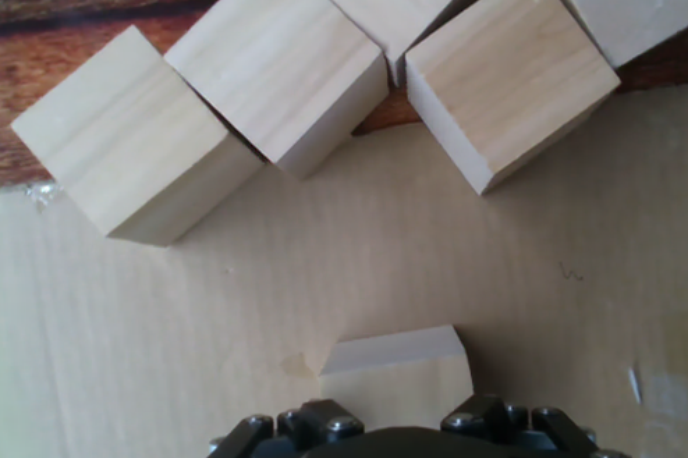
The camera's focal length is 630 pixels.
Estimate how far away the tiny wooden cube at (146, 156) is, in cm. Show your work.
Physical size ≈ 7.7 cm
Endpoints: (74, 73), (200, 218)
Apparent size = sqrt((200 - 74)^2 + (218 - 73)^2) = 192 px
Depth = focal length * physical size / apparent size = 630 * 7.7 / 192 = 25.3 cm
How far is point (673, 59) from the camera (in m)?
0.305
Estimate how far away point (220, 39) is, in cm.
24.0
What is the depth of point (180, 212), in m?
0.267
